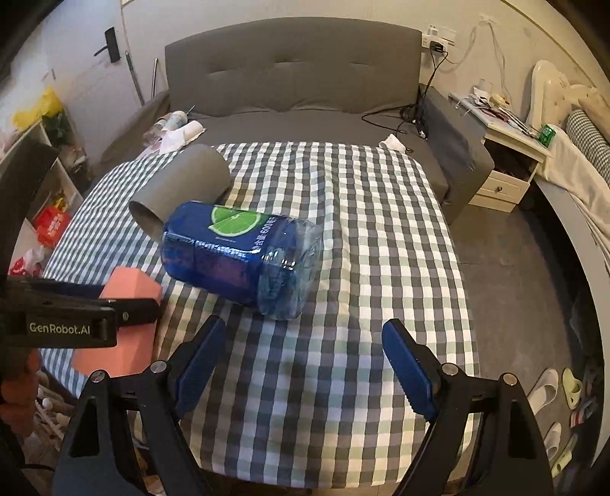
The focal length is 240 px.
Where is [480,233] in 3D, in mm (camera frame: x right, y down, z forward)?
(808, -106, 858)

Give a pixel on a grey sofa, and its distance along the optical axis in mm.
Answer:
[305, 84], 794 mm

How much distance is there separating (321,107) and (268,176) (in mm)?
815

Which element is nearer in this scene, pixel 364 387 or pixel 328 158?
pixel 364 387

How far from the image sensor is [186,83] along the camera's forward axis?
0.779 metres

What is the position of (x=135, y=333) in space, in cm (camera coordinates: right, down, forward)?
(-12.2, 5.5, 13.1)

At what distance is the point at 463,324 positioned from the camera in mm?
165

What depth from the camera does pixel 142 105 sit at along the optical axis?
816mm

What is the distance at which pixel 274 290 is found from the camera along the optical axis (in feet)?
0.449

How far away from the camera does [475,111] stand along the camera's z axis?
644 millimetres

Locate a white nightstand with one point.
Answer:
(507, 160)

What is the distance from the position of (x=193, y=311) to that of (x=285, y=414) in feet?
0.366

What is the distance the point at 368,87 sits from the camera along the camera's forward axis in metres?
0.769

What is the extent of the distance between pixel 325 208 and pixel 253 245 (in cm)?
12.0

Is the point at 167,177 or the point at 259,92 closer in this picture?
the point at 167,177

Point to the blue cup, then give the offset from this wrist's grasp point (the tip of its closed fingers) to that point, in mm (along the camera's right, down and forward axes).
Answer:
[236, 256], offset (-41, -37, 5)

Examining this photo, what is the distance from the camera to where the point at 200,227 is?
14.8 centimetres

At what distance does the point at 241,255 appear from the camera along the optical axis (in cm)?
13.3

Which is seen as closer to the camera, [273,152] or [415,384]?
[415,384]

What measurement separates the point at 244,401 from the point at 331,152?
0.302 m
